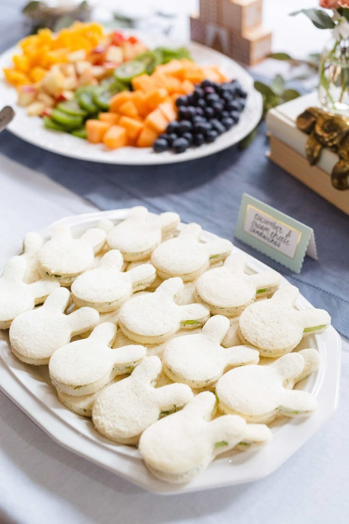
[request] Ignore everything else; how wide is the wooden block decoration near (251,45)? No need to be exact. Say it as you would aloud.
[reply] two inches
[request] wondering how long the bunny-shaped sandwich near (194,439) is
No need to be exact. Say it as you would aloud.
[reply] three inches
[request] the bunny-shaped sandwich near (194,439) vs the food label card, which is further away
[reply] the food label card
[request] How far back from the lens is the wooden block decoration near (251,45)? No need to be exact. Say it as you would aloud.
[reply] thirty-five inches
